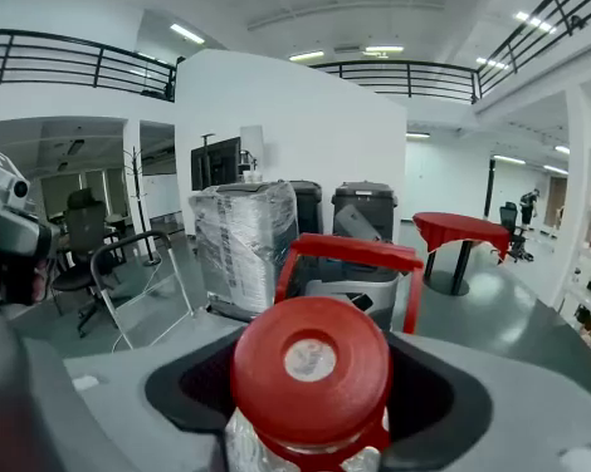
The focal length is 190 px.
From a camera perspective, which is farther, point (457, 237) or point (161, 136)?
point (161, 136)

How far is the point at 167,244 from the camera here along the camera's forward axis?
1114 mm

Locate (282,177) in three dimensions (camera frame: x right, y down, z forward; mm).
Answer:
(-194, -831, 2644)

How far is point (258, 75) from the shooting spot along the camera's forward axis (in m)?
2.33

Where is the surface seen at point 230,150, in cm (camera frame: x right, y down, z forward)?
(-88.8, -116.3, 241.4)

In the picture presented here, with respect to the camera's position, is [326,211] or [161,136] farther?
[161,136]

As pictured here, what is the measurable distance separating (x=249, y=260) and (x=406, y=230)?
13.374 ft

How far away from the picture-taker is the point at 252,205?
42.72 inches

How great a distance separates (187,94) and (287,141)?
234.5cm

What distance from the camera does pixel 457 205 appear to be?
12.999 feet

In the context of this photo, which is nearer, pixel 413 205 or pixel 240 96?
pixel 240 96

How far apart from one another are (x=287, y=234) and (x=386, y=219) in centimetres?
89.4

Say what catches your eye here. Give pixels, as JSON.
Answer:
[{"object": "red cap", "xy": [311, 370]}]

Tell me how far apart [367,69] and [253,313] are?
471.5 cm

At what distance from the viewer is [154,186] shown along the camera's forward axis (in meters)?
3.35

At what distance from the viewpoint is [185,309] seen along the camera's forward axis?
128.8 cm

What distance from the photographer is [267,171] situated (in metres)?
2.70

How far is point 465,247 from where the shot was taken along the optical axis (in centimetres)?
145.6
